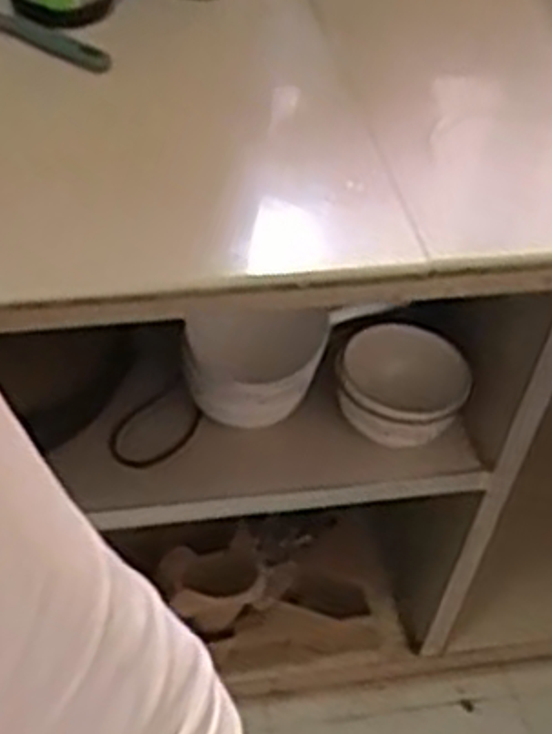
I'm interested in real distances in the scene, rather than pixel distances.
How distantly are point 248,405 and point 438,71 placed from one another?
1.384 feet

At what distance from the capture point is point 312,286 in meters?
0.820

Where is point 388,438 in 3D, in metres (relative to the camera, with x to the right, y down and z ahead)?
(0.106, 0.068, 1.157)

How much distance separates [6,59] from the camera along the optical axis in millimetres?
1127

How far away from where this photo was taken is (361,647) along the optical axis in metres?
1.368

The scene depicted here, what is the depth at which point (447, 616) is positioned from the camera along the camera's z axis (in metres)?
1.392

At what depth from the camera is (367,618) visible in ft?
4.342

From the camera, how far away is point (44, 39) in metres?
0.981

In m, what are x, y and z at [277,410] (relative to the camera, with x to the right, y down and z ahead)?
(0.001, 0.040, 1.105)

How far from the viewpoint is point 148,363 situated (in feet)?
3.612

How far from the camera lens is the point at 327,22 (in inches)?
47.48

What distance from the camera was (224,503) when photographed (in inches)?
44.87

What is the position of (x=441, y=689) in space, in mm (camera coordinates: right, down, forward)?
(203, 397, 1491)

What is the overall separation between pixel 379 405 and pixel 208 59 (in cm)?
34.8
